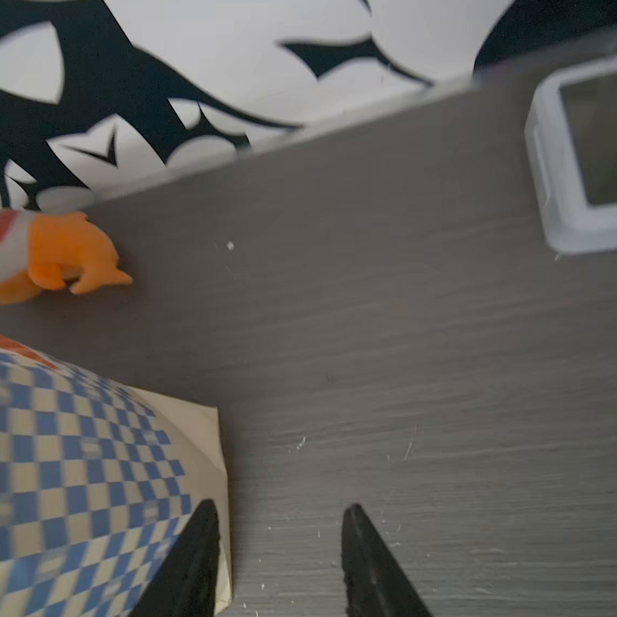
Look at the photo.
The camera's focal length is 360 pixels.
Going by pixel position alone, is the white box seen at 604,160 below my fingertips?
no

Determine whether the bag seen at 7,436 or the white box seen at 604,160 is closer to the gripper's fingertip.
the bag

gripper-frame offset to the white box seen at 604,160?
right by 23.8 cm, up by 6.2 cm, forward by 23.1 cm

